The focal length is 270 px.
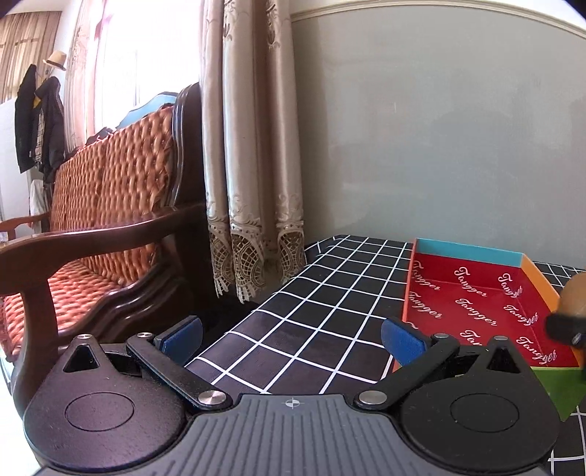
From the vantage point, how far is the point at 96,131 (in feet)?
4.05

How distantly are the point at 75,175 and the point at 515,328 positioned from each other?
157.6 cm

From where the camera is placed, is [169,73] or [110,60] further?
[110,60]

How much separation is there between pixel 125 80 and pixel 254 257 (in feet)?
4.13

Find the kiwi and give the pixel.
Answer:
[572, 296]

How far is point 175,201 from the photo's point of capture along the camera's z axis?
0.60m

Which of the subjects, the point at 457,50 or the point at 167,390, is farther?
the point at 457,50

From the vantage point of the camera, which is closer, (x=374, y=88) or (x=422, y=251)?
(x=422, y=251)

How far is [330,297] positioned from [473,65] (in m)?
0.53

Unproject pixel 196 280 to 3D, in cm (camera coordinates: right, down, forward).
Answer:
(-23.6, 6.9, 64.0)

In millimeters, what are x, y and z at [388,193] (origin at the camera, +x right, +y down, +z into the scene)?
(196, -122, 535)

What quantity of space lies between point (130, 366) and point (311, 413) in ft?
0.22

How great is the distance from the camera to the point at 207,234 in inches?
24.92

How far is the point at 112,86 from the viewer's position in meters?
1.06

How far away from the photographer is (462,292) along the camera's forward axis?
30.5cm

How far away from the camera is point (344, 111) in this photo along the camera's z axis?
0.52 metres

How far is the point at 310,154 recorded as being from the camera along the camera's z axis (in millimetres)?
592

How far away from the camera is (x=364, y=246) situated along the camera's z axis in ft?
1.59
